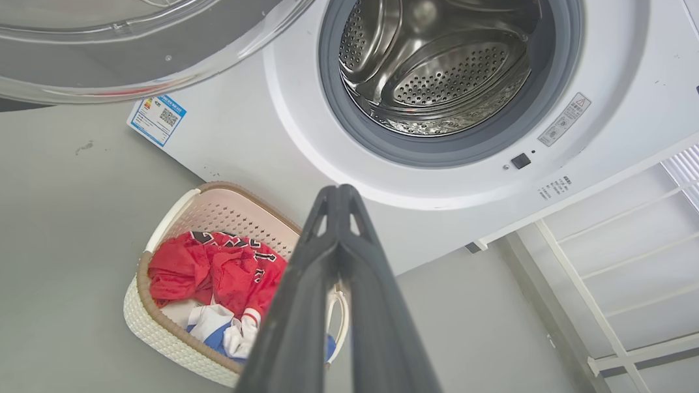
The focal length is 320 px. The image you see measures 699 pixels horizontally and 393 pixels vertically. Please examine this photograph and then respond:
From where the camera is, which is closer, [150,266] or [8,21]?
[8,21]

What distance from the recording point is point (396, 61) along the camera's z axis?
80.7 cm

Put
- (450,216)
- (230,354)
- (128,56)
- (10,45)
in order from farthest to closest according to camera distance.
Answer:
(450,216) → (230,354) → (128,56) → (10,45)

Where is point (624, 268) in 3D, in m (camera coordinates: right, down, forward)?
(1.347, 0.356, 1.574)

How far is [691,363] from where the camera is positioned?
1393 millimetres

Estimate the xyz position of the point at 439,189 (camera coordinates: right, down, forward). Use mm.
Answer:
(157, -13, 570)

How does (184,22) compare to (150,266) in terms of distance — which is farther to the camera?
(150,266)

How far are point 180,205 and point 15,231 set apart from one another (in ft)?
0.783

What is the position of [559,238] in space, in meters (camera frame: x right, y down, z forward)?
(1.169, 0.236, 1.807)

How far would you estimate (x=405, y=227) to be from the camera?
61.7 cm

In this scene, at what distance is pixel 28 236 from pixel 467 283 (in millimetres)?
1285

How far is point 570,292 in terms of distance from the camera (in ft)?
5.766

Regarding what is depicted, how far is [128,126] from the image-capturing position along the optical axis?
59.7 cm

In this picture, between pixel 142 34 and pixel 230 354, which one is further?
pixel 230 354

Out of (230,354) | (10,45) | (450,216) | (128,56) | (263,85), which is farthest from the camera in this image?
(450,216)

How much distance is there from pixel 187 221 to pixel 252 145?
16.7 centimetres

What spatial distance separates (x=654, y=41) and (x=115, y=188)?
80.2 centimetres

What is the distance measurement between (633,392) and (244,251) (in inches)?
80.72

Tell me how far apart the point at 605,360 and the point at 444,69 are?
174.6 centimetres

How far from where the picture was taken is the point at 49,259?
1.382 feet

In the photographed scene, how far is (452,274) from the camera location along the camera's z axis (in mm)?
1231

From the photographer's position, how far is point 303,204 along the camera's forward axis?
0.618 meters

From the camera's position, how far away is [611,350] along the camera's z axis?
1.611m
